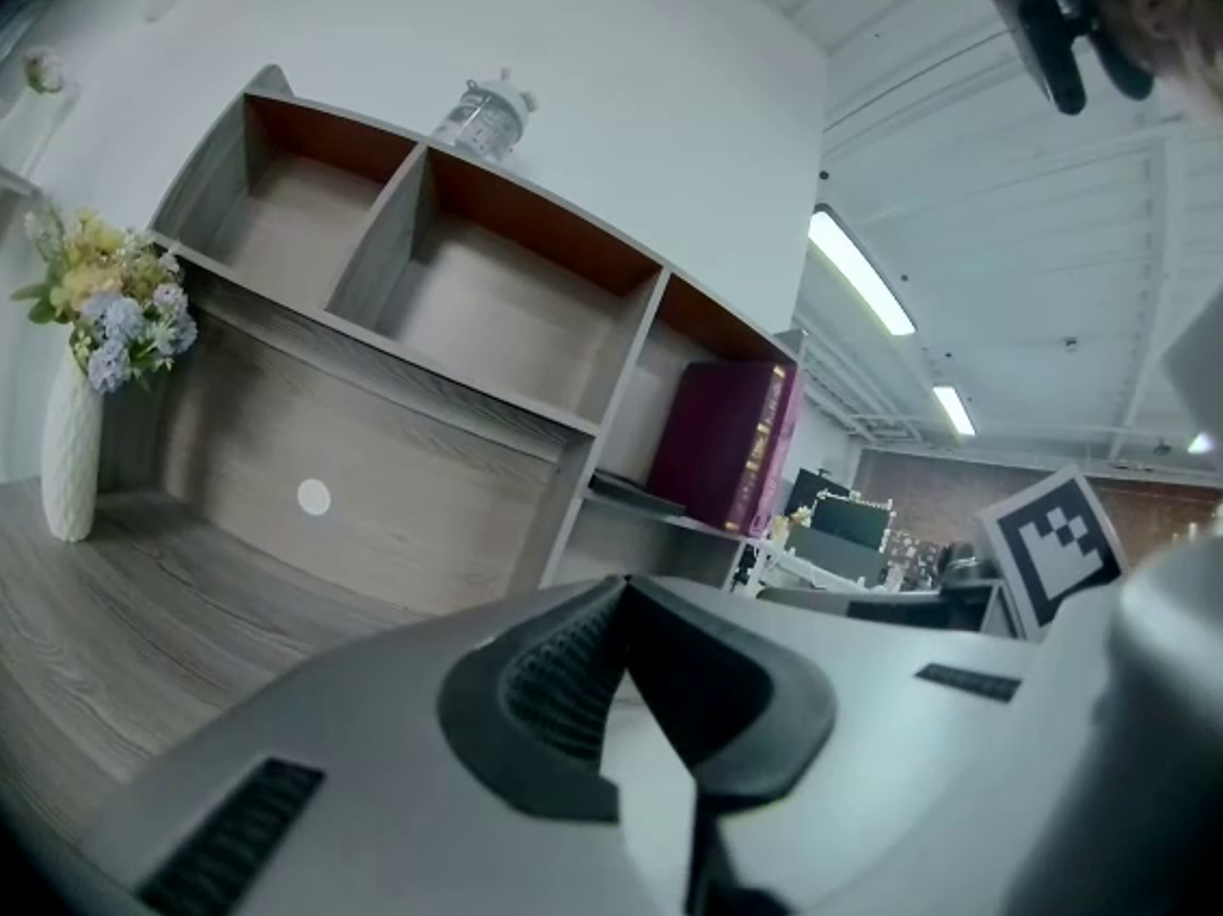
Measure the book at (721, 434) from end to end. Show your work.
True span ≈ 21.6 cm
Endpoints: (694, 517), (745, 363)
Span in pixels = √((745 - 694)² + (517 - 363)²) = 162 px
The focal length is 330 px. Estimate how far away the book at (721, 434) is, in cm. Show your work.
Depth = focal length · true span / span in pixels = 330 · 21.6 / 162 = 44.0 cm
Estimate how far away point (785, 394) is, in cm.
40.3
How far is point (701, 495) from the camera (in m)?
0.408
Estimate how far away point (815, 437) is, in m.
4.040
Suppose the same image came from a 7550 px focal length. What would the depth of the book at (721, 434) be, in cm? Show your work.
Depth = focal length · true span / span in pixels = 7550 · 21.6 / 162 = 1006.7 cm
